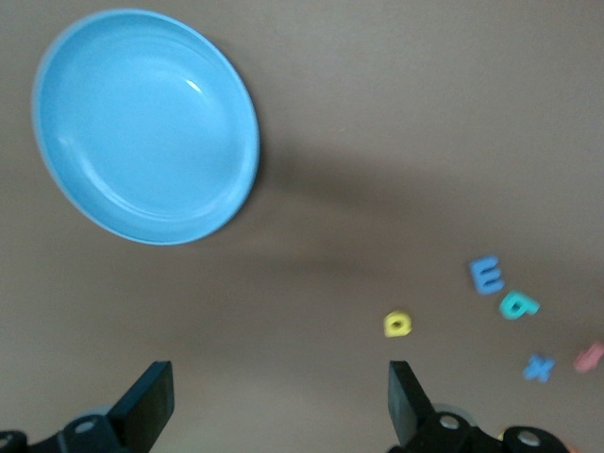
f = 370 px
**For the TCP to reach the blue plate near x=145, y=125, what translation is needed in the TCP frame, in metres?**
Left 0.135 m, up 0.143 m, forward 0.180 m

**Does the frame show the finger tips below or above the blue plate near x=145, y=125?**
Below

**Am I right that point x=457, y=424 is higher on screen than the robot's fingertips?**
No

